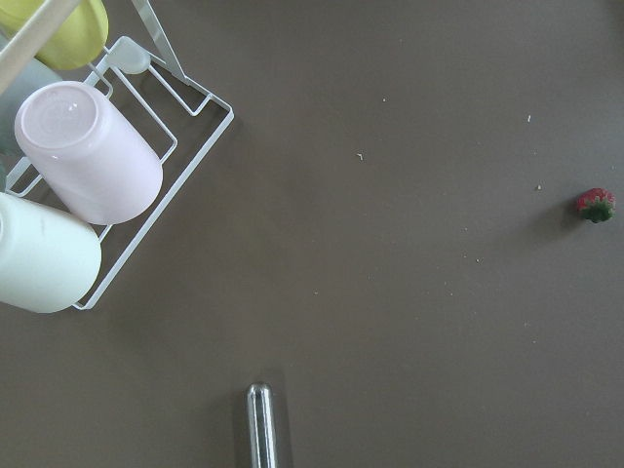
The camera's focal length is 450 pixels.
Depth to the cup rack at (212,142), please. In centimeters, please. approximately 43.0 centimeters
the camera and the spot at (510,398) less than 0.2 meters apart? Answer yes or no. no
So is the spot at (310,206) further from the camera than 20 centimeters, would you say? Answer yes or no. yes
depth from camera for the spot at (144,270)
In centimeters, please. approximately 41.3 centimeters
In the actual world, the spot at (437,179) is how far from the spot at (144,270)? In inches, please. approximately 11.3 inches
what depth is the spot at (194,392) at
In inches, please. approximately 15.7 inches
